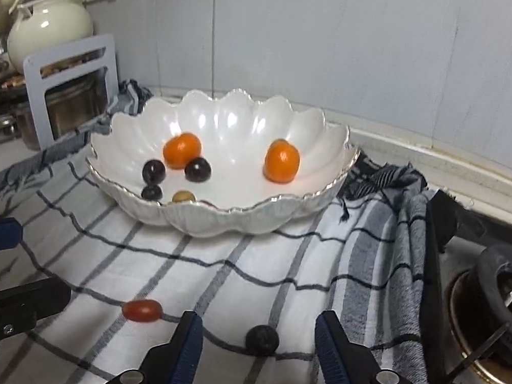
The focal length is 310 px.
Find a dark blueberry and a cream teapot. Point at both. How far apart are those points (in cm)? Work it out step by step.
Dark blueberry: pixel (262, 338), depth: about 19.8 cm
Cream teapot: pixel (51, 25), depth: about 31.8 cm
Gap across the image: about 50.1 cm
Depth gap = 31.8 - 19.8 = 12.0 cm
Distance = sqrt(gap across the image^2 + depth gap^2) = sqrt(50.1^2 + 12.0^2) = 51.5 cm
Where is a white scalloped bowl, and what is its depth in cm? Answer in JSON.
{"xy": [305, 200], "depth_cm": 23.9}
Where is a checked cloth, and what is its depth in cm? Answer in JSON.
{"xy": [92, 271], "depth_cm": 24.2}
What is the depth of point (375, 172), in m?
0.345
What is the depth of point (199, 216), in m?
0.218
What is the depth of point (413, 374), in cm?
14.7
